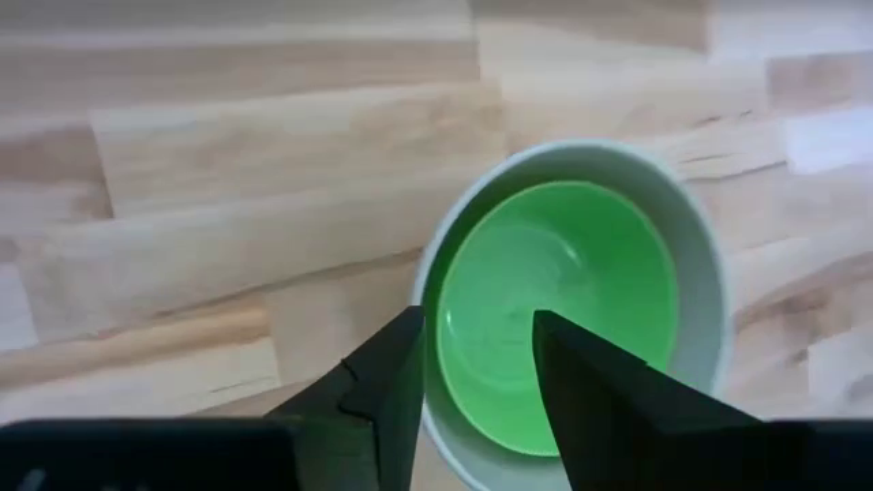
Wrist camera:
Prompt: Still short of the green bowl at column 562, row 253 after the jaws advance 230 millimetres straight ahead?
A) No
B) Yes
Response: A) No

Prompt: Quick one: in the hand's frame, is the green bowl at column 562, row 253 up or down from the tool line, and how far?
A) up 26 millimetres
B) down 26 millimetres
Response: B) down 26 millimetres

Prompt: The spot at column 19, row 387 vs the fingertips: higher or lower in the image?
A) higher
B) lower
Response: B) lower

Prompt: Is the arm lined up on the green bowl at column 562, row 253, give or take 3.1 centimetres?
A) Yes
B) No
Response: B) No

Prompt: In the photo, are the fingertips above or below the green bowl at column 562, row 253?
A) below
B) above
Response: A) below

